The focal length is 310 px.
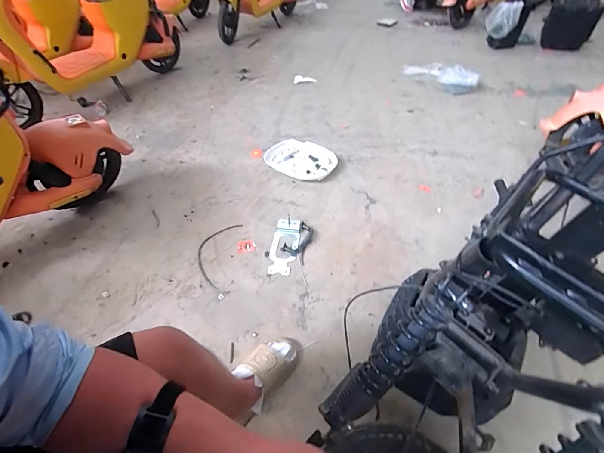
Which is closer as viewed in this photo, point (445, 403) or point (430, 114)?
point (445, 403)

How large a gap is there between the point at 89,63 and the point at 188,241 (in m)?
1.603

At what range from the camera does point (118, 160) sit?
134.2cm

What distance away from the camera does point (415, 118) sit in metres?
1.893

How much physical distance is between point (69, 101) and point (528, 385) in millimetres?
2706

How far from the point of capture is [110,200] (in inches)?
55.83

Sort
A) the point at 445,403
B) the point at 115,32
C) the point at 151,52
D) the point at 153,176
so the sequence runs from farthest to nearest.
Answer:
the point at 151,52
the point at 115,32
the point at 153,176
the point at 445,403

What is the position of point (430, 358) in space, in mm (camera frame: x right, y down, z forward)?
(237, 244, 577)

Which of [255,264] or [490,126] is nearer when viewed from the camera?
[255,264]

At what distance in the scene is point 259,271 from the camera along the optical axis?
113.8 cm

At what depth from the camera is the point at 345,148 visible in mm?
1697

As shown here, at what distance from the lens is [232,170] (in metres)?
1.578

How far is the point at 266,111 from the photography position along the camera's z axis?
202.0cm

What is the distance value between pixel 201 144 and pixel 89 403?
5.241 ft

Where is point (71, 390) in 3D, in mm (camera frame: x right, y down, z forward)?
(-233, 166, 317)

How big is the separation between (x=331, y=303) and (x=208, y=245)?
538 mm

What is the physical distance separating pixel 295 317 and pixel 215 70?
6.939 ft

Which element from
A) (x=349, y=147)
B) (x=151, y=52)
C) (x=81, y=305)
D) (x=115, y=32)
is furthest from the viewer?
(x=151, y=52)

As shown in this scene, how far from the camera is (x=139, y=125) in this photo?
73.58 inches

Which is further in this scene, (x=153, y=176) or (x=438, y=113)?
(x=438, y=113)

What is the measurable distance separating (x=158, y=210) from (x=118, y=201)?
0.210 m

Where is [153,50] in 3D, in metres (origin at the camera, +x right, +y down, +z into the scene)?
(-1.054, -1.253, 2.226)

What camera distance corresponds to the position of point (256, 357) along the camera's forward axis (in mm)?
860
